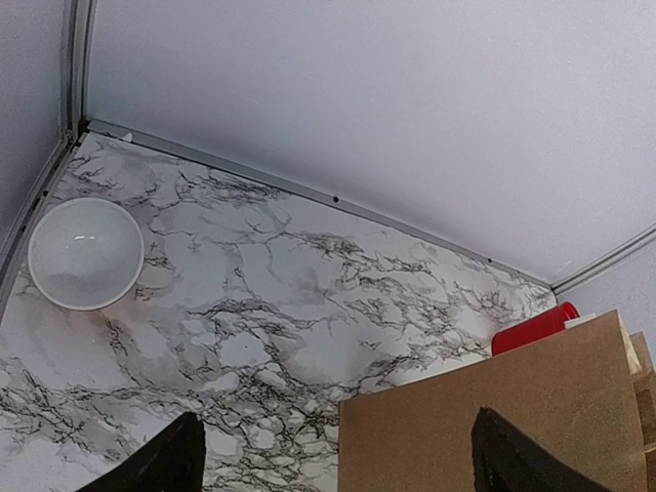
If I'm looking through this camera, how far away is the orange bowl at column 86, row 252?

11.7 inches

how far away is the brown paper bag at column 564, row 400 from the camera in this shot

6.8 inches

Say the depth of pixel column 172, row 74.

14.5 inches

Which is at less depth: the red cup at column 532, row 327 or pixel column 388, row 459?

pixel column 388, row 459

